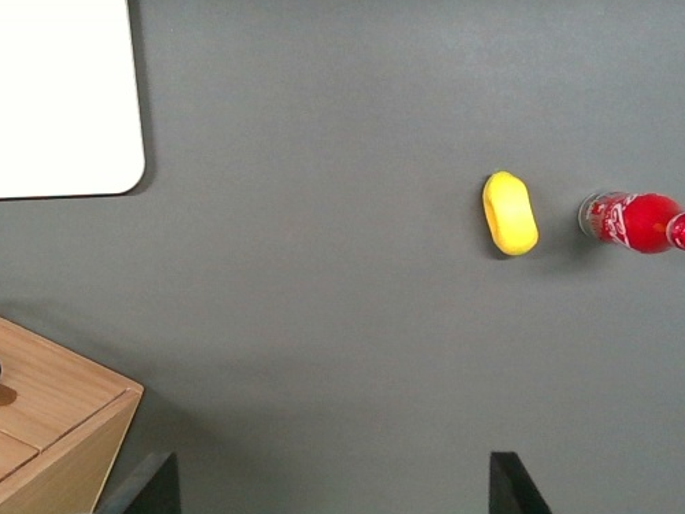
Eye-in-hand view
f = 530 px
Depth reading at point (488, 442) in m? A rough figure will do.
0.59m

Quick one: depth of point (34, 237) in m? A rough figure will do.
0.60m

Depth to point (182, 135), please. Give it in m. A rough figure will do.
0.57m

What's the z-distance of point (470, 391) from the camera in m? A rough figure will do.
0.58m

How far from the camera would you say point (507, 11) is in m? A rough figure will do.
0.53m

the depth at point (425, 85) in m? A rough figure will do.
0.54m

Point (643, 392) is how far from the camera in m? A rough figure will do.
0.57m

